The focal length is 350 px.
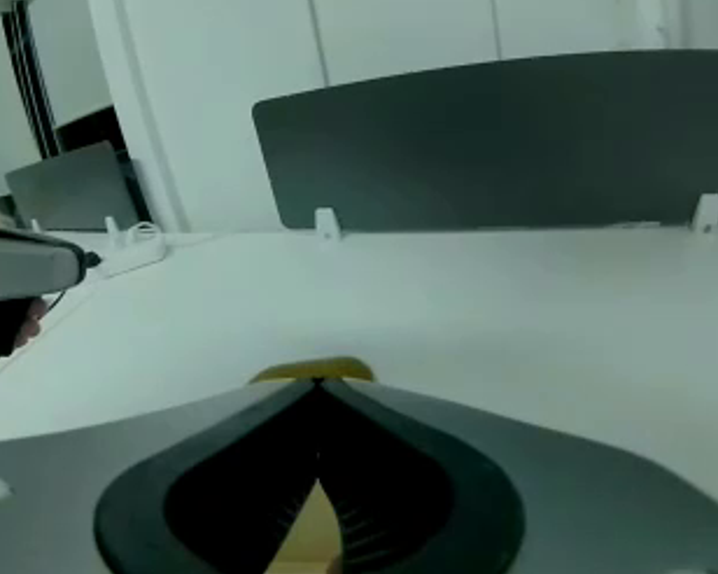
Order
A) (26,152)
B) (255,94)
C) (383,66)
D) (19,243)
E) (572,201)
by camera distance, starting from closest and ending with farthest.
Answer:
1. (19,243)
2. (572,201)
3. (383,66)
4. (255,94)
5. (26,152)

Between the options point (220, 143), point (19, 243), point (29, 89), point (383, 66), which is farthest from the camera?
point (29, 89)

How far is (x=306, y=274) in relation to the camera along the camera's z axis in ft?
1.73

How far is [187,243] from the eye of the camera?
690 millimetres

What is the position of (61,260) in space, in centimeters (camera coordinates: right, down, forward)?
(-16.0, -0.7, 15.3)

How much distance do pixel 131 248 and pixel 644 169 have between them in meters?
0.90

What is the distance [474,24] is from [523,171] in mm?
248

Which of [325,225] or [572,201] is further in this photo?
[325,225]

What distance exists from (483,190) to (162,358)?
0.49m

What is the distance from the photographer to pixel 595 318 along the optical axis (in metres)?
0.35

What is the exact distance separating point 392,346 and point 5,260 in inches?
13.31

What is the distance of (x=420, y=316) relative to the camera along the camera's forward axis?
1.356 feet

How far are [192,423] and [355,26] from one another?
620 millimetres

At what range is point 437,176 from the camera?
49.2 centimetres

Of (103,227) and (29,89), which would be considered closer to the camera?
(103,227)

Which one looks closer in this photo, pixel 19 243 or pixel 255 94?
pixel 19 243

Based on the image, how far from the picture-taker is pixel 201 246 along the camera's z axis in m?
0.67

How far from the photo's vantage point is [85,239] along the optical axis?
0.83 meters

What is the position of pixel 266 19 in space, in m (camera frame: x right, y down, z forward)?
(-0.161, -0.480, 0.504)

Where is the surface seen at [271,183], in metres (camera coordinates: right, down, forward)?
(-0.151, -0.178, 0.577)

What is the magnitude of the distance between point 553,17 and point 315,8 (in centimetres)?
39.5

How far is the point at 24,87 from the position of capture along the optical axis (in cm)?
92.7

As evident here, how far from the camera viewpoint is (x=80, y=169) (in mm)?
725
